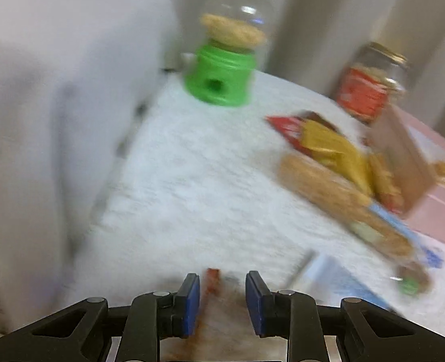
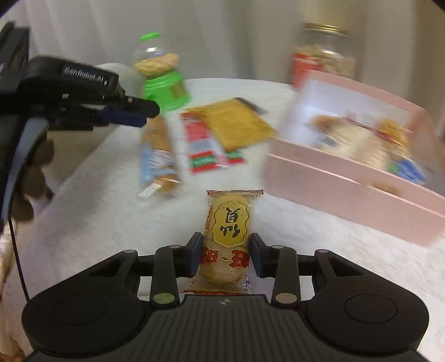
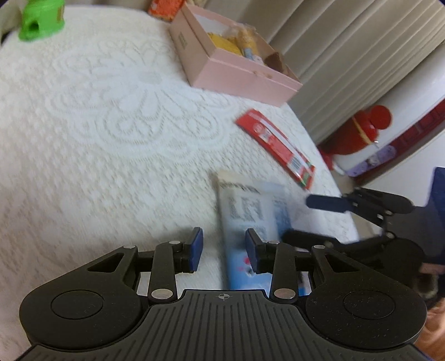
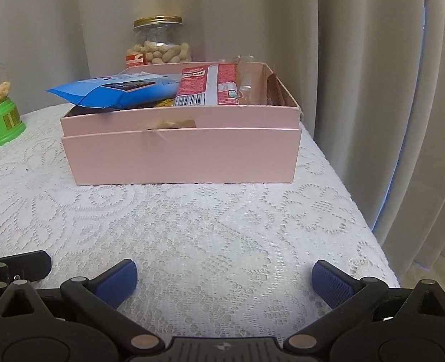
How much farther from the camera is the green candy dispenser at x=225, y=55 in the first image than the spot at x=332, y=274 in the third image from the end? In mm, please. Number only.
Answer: 250
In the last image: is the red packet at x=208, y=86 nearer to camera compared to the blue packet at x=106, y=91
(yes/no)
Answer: No
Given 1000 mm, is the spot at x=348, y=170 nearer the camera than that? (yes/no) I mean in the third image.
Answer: No
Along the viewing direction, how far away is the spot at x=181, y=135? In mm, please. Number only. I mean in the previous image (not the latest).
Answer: 201
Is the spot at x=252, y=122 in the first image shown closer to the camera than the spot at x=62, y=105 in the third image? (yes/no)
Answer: No
